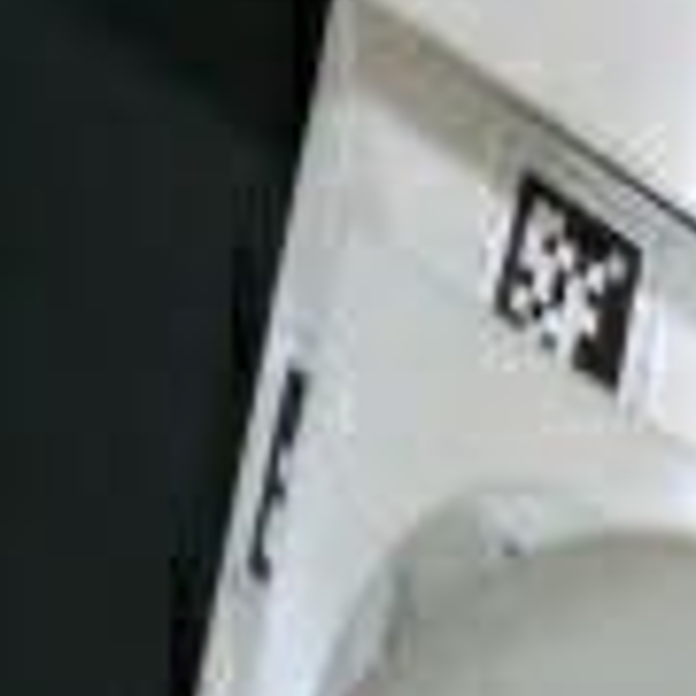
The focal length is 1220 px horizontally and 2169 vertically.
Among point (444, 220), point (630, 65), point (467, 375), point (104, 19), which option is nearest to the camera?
point (467, 375)

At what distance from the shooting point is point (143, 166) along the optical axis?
207 millimetres

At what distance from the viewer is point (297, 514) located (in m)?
0.15

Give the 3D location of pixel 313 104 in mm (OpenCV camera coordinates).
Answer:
(-5, -22, 202)

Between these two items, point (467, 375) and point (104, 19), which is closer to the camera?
point (467, 375)

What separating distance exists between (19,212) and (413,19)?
7.4cm

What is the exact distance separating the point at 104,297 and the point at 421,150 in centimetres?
5.6

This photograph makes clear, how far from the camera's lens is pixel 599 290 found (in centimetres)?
18.2

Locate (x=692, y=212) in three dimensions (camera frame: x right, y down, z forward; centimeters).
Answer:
(4.7, -1.1, 16.6)

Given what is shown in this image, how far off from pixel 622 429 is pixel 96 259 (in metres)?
0.10

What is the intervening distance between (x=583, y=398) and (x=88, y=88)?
10.0cm

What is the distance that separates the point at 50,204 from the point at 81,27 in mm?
17

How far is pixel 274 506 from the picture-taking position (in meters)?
0.20

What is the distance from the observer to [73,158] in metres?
0.21

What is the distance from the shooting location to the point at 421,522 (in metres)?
0.14

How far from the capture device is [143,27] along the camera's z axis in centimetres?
20.7

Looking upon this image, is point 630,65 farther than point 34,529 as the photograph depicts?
No

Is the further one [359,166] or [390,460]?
[359,166]

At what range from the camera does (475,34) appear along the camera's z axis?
0.555 ft

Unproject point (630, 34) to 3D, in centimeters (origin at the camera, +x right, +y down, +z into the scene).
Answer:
(3.8, -2.4, 16.5)

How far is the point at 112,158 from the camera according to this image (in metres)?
0.21

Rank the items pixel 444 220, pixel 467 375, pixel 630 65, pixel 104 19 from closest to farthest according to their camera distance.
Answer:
pixel 467 375 < pixel 630 65 < pixel 444 220 < pixel 104 19

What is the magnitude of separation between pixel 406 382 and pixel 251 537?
6.1cm
